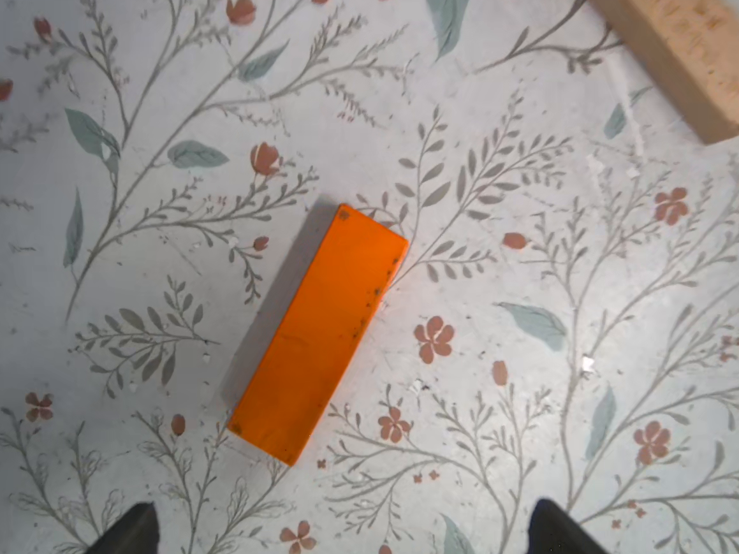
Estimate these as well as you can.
How far away from the viewer does the orange block seen at (359, 258) sit in inches? A rough figure will do. Spell it out. six inches
To get the tool pointing straight at the orange block seen at (359, 258), which way do I go and by how much in inches? A rough figure will do. Spell it out. zero inches to the right, one inch up
